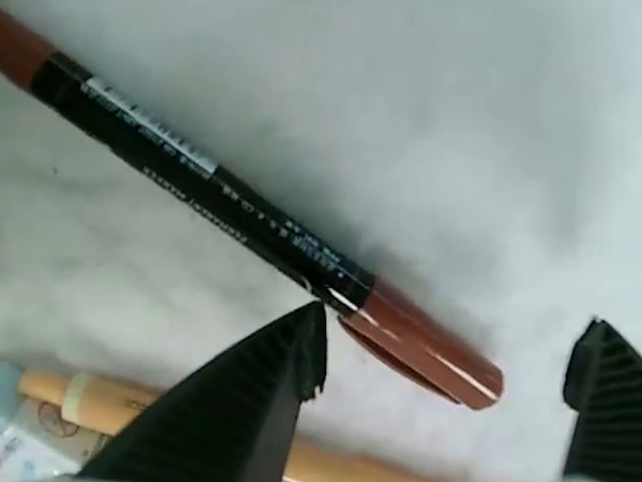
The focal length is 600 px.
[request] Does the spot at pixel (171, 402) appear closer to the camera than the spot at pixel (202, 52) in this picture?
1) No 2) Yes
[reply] 2
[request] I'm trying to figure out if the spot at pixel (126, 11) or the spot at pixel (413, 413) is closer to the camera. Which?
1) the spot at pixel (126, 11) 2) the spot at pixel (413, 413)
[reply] 1
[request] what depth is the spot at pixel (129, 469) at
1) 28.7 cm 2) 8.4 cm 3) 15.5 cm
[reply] 2
